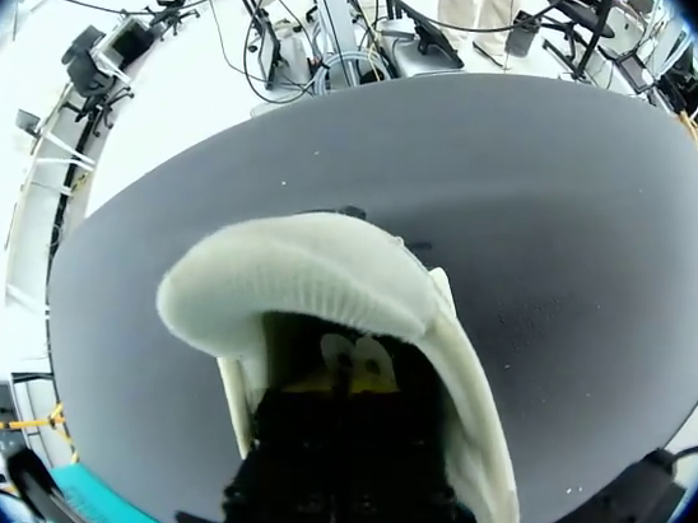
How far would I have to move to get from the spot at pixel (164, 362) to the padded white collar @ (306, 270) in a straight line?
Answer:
18.9 cm
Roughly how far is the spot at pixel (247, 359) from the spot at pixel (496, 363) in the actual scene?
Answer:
12.8 cm
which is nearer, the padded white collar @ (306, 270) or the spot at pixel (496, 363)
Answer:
The padded white collar @ (306, 270)
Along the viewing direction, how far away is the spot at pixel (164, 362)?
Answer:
16.3 cm
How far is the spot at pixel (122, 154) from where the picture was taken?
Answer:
142.2 cm
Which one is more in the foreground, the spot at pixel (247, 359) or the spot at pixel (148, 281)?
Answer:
The spot at pixel (247, 359)
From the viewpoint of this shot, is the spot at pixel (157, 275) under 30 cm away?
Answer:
Yes
